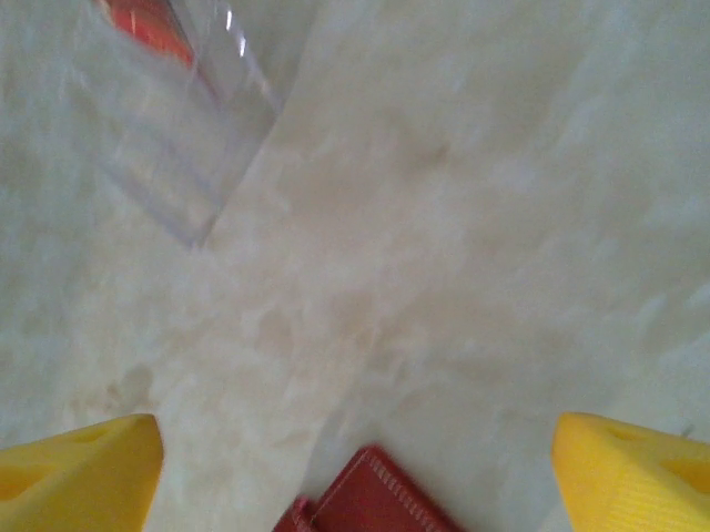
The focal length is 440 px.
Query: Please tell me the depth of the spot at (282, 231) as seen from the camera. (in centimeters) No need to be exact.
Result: roughly 23 centimeters
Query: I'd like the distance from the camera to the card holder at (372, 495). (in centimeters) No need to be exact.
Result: roughly 18 centimeters
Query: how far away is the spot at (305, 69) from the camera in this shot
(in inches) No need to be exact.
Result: roughly 9 inches
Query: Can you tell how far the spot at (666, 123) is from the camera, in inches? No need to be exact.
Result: roughly 6 inches
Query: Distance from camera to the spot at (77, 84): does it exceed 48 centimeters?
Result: no
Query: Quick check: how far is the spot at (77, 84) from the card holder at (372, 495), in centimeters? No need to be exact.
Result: roughly 35 centimeters
